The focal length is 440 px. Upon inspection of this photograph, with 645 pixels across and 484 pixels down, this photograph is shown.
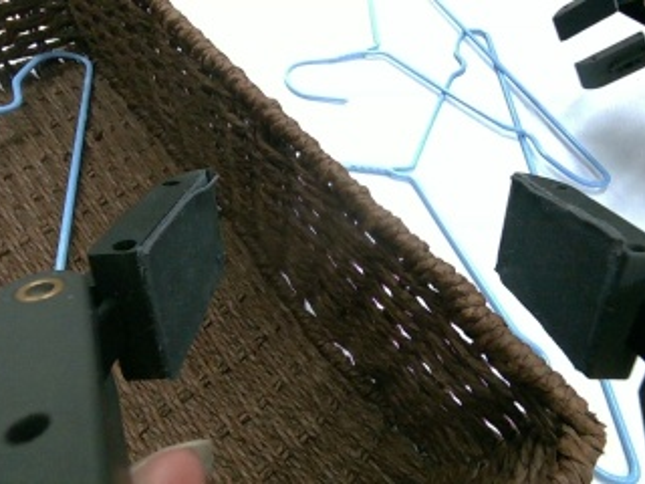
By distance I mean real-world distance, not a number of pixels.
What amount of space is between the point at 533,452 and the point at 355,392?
4.42 inches

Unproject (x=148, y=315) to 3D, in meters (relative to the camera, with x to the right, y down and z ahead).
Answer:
(-0.031, 0.013, 0.079)

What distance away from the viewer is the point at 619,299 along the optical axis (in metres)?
0.076

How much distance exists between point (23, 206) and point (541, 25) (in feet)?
1.640

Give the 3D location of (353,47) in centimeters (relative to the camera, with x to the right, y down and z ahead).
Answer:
(2.8, -17.5, 39.2)

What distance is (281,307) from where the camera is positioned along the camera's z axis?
0.800 ft

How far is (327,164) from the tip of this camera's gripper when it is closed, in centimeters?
4.8

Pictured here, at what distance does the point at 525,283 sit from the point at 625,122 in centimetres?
38.4

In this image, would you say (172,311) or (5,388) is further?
(172,311)

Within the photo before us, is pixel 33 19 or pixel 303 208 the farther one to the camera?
pixel 33 19

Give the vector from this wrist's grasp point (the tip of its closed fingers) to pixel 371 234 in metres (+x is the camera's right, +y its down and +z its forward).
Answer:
(0.008, 0.002, 0.039)

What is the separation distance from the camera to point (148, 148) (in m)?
0.293

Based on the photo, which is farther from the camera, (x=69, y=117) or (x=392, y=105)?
(x=392, y=105)

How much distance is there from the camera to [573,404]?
0.370 feet

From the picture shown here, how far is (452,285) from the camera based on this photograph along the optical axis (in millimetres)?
129

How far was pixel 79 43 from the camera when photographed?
1.055 ft

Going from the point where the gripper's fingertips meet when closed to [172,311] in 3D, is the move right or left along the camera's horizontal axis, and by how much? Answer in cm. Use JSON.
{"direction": "left", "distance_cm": 3.7}

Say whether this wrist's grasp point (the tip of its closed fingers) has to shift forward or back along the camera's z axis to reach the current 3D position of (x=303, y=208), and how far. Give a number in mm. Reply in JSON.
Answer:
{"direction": "forward", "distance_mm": 70}

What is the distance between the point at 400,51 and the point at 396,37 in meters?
0.022

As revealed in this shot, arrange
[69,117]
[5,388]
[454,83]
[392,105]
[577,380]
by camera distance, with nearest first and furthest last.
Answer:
1. [5,388]
2. [577,380]
3. [69,117]
4. [392,105]
5. [454,83]

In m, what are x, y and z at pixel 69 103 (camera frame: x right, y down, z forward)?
(-0.173, -0.095, 0.304)

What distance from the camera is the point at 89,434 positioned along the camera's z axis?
0.050m

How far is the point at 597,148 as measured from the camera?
36.1 cm

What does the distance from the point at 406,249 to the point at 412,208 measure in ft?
0.555

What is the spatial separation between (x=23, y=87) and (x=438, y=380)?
1.081 ft

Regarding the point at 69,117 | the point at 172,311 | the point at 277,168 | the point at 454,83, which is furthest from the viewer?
the point at 454,83

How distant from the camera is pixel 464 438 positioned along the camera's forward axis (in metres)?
0.167
